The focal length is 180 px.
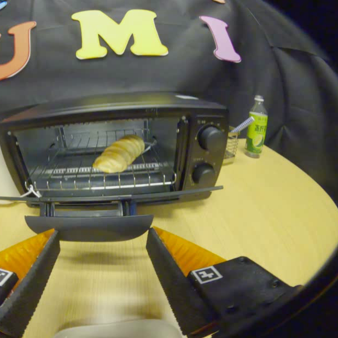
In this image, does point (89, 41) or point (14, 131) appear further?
point (89, 41)

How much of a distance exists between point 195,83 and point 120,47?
31.2 cm

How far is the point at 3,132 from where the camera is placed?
156 mm

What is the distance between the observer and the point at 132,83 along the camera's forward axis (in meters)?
0.54

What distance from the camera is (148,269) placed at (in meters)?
0.20

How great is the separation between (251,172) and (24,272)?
18.87 inches

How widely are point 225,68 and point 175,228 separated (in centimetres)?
73.2

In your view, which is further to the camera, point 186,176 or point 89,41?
point 89,41

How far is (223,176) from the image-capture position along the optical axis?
1.345ft

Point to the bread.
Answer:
[120,153]

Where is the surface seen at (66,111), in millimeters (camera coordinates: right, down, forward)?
(-116, -80, 177)

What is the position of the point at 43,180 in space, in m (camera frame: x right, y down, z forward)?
(-0.213, 0.023, 0.252)

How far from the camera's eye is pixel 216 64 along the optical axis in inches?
23.94

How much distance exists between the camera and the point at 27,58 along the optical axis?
35.8 cm

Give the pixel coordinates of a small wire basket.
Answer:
(231, 147)

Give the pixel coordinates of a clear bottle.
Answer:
(256, 128)

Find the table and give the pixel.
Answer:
(273,210)

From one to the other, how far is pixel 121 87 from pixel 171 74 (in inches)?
7.80

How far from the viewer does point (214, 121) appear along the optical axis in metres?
0.23

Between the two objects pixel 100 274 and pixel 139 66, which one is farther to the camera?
pixel 139 66

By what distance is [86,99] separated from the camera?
0.943 ft
